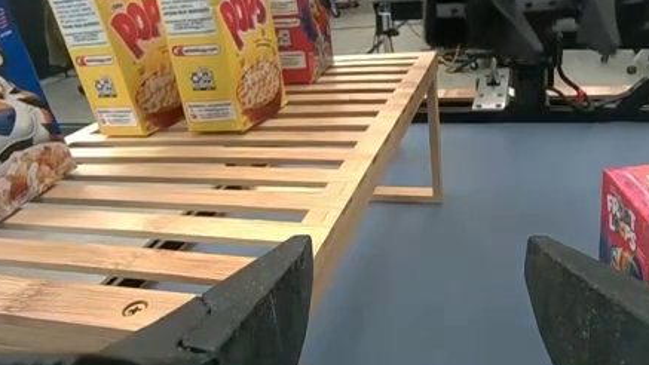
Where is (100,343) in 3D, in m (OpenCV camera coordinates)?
(-0.079, 0.057, 0.182)

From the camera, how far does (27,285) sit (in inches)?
8.12

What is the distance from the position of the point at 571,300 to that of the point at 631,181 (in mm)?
254

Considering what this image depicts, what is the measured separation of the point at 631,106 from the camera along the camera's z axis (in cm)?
64.1

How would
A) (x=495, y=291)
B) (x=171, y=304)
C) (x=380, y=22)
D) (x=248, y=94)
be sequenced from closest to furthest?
(x=171, y=304) → (x=248, y=94) → (x=495, y=291) → (x=380, y=22)

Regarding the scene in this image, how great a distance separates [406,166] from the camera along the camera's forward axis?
2.073 ft

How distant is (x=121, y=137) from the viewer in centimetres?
36.0

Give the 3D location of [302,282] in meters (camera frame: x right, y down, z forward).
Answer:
(-0.004, 0.019, 0.095)

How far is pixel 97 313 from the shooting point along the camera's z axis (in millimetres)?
183

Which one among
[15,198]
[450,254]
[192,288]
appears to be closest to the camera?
[192,288]

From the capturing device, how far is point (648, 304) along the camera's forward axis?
0.07 metres

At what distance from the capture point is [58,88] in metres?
4.85

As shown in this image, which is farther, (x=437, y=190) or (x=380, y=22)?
(x=380, y=22)

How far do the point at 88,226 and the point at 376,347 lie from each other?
22.5cm

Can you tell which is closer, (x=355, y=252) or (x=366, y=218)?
(x=355, y=252)

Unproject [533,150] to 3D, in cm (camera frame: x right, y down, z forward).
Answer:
(28.1, -4.3, 61.6)

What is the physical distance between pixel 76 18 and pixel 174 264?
0.21 m

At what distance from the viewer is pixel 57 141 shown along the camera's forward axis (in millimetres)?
297

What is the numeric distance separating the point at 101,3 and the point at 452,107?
0.57 meters

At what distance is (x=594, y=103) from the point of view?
26.34 inches

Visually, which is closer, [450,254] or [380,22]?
[450,254]

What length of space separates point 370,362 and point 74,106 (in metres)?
4.53

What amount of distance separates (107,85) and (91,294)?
0.633 feet
